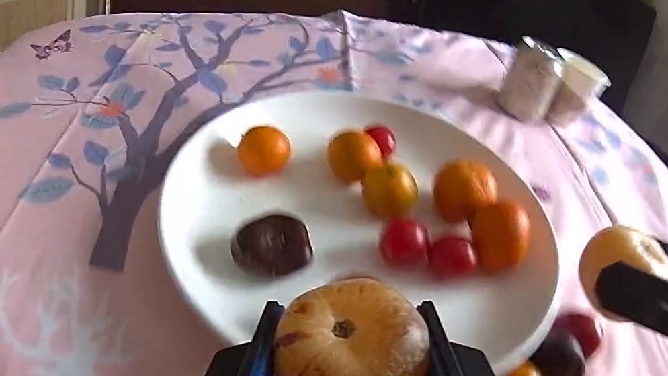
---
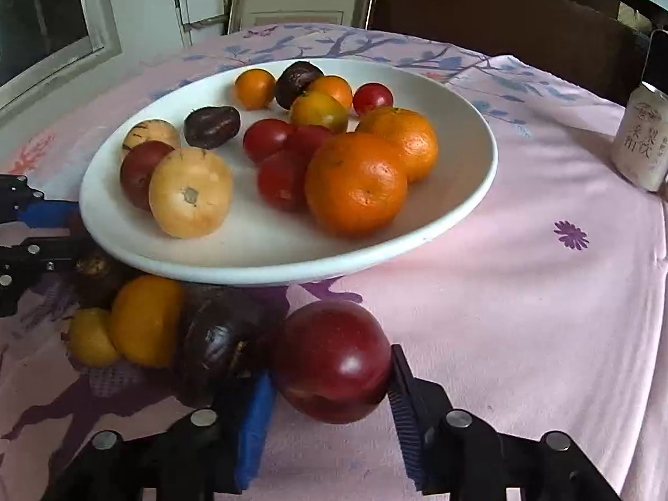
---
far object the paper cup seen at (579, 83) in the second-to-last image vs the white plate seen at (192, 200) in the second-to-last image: the paper cup
